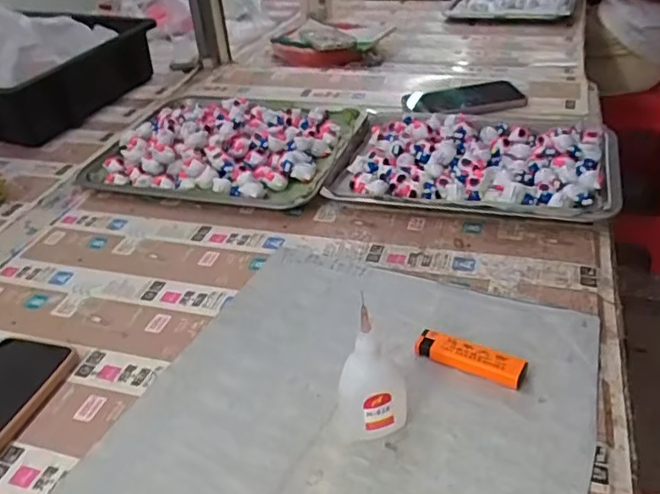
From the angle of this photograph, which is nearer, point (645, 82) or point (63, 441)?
point (63, 441)

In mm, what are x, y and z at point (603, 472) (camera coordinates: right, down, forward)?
(168, 138, 361)

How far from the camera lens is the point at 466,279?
1.711 feet

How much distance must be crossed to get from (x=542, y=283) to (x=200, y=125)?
0.448 meters

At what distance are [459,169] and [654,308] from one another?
106.7 cm

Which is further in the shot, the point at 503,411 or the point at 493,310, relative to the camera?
the point at 493,310

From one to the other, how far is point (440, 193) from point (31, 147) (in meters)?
0.580

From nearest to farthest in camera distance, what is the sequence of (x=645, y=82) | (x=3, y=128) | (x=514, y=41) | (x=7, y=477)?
1. (x=7, y=477)
2. (x=3, y=128)
3. (x=514, y=41)
4. (x=645, y=82)

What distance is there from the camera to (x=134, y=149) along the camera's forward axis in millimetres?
718

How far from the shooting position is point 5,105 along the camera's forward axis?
31.15 inches

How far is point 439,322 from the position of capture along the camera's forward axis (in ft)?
1.590

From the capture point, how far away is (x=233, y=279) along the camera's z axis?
55.4cm

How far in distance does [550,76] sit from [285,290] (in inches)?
22.62

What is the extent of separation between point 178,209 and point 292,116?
0.658ft

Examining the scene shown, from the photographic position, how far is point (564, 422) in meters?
0.391

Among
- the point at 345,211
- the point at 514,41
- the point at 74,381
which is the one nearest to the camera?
the point at 74,381

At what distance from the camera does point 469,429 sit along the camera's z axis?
394 mm

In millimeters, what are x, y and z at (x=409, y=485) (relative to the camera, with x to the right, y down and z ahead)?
(49, 148, 365)

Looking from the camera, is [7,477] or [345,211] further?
[345,211]

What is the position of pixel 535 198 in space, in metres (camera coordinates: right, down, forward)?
(0.199, -0.047, 0.573)

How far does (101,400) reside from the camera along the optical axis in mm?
448

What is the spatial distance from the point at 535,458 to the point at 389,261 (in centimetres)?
23.0

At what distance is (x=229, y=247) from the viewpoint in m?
0.601
